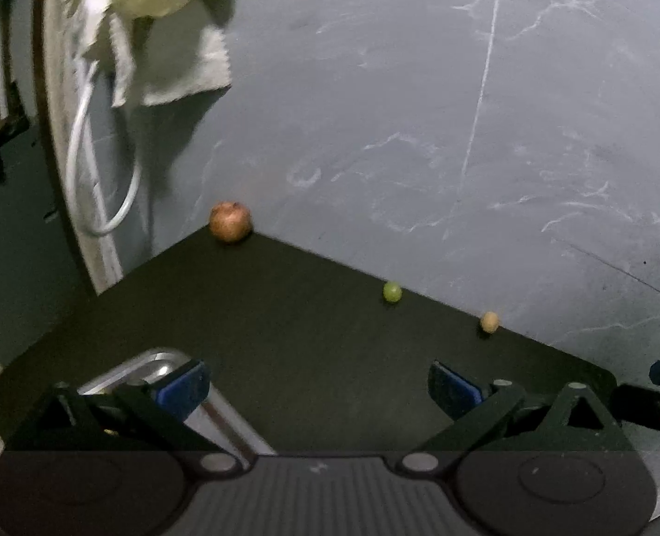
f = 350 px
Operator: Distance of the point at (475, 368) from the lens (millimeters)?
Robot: 363 millimeters
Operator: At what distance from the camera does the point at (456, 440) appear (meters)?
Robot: 0.067 meters
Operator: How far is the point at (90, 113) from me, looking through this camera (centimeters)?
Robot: 47.5 centimeters
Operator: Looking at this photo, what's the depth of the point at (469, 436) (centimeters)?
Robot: 6.9 centimeters
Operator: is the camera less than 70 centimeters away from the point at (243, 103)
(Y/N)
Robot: Y
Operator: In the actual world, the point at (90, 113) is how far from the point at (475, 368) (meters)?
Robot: 0.738 meters
